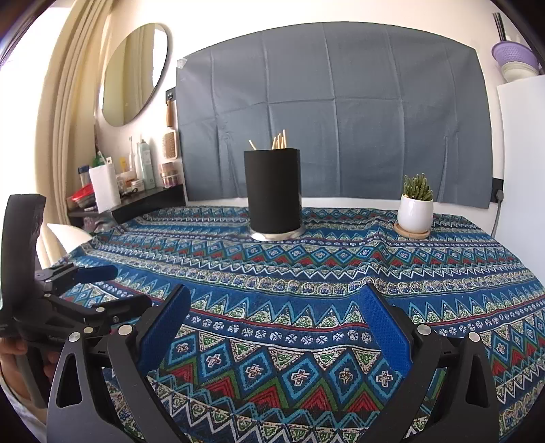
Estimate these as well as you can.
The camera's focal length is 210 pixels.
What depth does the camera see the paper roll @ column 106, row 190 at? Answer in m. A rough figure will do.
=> Roughly 0.51m
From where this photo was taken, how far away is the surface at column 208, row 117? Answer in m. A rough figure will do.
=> Roughly 0.65m
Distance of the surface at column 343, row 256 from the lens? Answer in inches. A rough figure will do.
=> Roughly 12in
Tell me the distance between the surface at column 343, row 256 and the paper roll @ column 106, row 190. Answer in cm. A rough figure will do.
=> Roughly 69cm
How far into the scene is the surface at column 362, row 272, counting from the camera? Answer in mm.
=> Roughly 248mm
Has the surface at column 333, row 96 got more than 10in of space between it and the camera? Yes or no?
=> Yes
